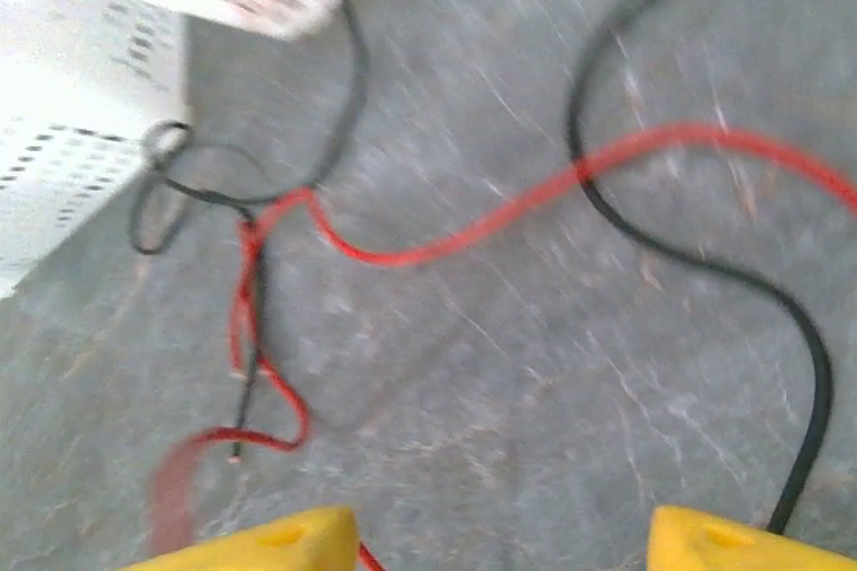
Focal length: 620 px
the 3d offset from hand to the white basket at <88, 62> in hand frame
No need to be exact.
Travel 194 millimeters to the left, 50 millimeters up and 237 millimeters forward.
